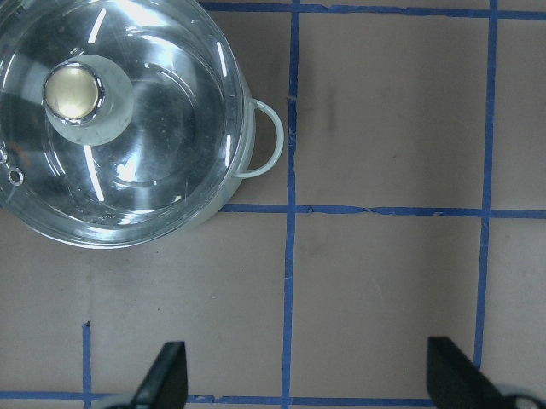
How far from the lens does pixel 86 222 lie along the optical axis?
0.36 m

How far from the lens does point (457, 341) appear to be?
19.16 inches

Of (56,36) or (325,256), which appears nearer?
(56,36)

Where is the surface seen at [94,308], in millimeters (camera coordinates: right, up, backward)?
(-219, -126, -480)

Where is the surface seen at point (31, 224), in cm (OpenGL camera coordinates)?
(-20.8, -1.7, -33.7)

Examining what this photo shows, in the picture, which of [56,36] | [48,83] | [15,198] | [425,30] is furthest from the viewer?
[425,30]

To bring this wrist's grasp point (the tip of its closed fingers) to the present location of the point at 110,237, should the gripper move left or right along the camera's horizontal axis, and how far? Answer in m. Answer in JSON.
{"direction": "left", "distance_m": 0.155}

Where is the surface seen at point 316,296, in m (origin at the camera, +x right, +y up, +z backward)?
(0.051, -0.112, -0.482)

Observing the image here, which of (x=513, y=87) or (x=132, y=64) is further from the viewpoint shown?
(x=513, y=87)

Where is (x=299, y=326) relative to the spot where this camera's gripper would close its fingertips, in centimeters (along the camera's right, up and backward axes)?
(1.8, -9.1, -32.3)

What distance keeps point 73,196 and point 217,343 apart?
239 mm

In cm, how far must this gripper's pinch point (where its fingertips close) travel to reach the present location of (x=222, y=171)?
21.6

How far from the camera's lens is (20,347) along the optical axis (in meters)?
0.48

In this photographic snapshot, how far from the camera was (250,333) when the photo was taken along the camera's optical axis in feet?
1.59

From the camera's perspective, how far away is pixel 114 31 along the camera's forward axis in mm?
390

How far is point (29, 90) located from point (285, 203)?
11.29 inches

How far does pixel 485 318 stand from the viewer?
0.48m

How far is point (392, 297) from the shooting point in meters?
0.48

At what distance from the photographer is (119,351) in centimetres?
48.3

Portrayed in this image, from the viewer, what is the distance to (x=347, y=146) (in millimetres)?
474

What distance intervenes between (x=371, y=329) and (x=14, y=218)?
1.484 ft

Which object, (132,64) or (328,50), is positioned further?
(328,50)

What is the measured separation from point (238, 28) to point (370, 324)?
388 millimetres

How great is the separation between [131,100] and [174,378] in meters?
0.24

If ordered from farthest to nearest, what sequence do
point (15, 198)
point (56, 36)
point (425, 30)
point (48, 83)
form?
point (425, 30), point (56, 36), point (15, 198), point (48, 83)

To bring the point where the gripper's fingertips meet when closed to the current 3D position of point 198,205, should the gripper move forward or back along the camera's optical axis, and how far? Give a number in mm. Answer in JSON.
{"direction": "forward", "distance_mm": 186}

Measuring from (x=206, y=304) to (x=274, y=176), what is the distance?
17.5 centimetres
